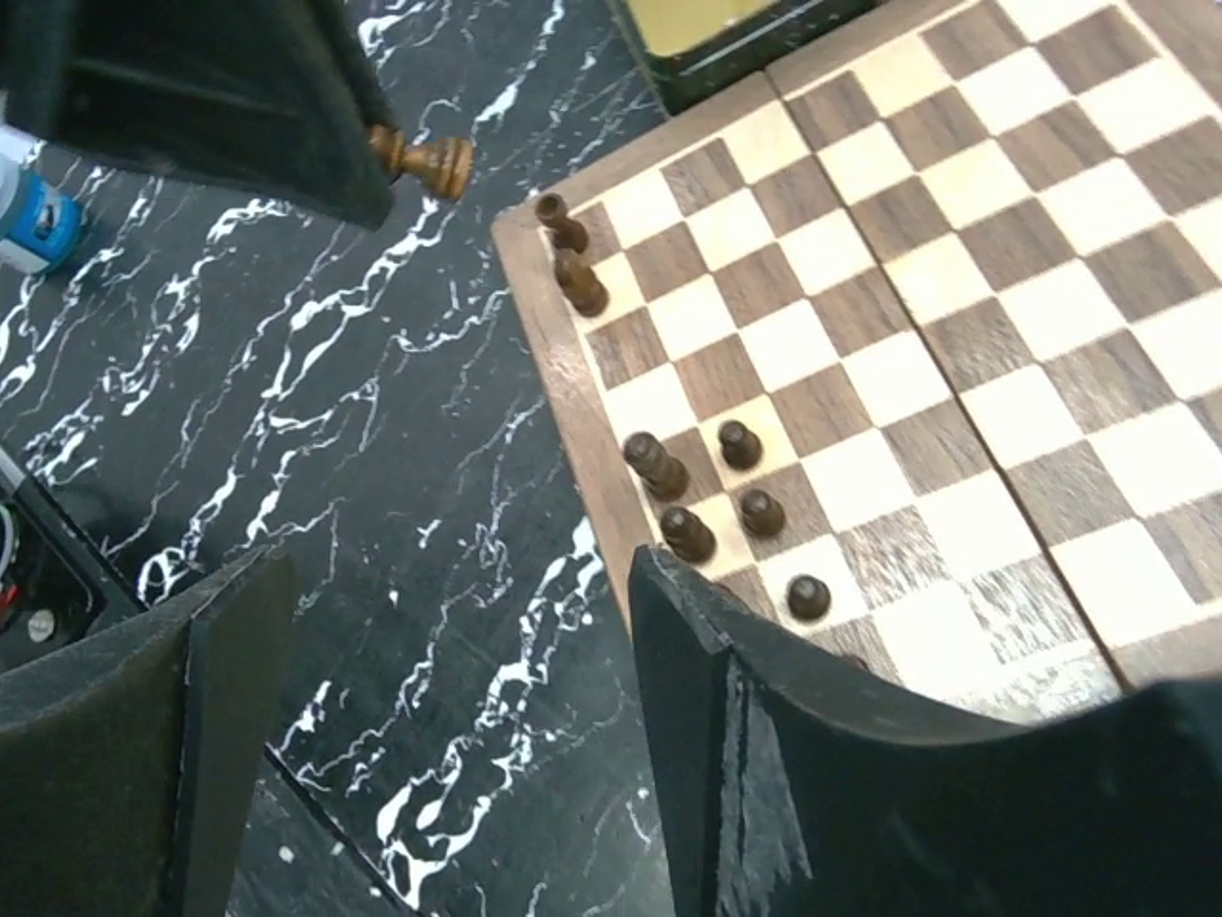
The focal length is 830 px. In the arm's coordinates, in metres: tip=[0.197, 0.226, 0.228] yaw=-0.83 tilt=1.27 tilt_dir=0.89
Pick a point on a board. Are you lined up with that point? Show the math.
Board: at (951, 266)
Spot straight below the gripper: (690, 674)
Error right in the picture ≈ 0.113 m
Error up in the picture ≈ 0.143 m
Picture right, in the arm's axes = (cos(yaw), sin(yaw)) = (cos(-0.83), sin(-0.83)) = (0.675, -0.738)
Picture up, in the arm's axes = (-sin(yaw), cos(yaw)) = (0.738, 0.675)
Move = error right × picture right + error up × picture up = 0.113 × (0.675, -0.738) + 0.143 × (0.738, 0.675) = (0.182, 0.013) m
Target = tip + move = (0.197, 0.226) + (0.182, 0.013) = (0.379, 0.239) m
Distance to move = √(0.182² + 0.013²) = 0.182 m
Lined up (within 0.02 m)? 0.182 ≥ 0.02, so no
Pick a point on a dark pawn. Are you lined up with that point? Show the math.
Dark pawn: at (686, 533)
Spot straight below the gripper: (690, 674)
Error right in the picture ≈ 0.009 m
Error up in the picture ≈ 0.044 m
Picture right, in the arm's axes = (cos(yaw), sin(yaw)) = (cos(-0.83), sin(-0.83)) = (0.675, -0.738)
Picture up, in the arm's axes = (-sin(yaw), cos(yaw)) = (0.738, 0.675)
Move = error right × picture right + error up × picture up = 0.009 × (0.675, -0.738) + 0.044 × (0.738, 0.675) = (0.039, 0.023) m
Target = tip + move = (0.197, 0.226) + (0.039, 0.023) = (0.236, 0.249) m
Distance to move = √(0.039² + 0.023²) = 0.045 m
Lined up (within 0.02 m)? 0.045 ≥ 0.02, so no
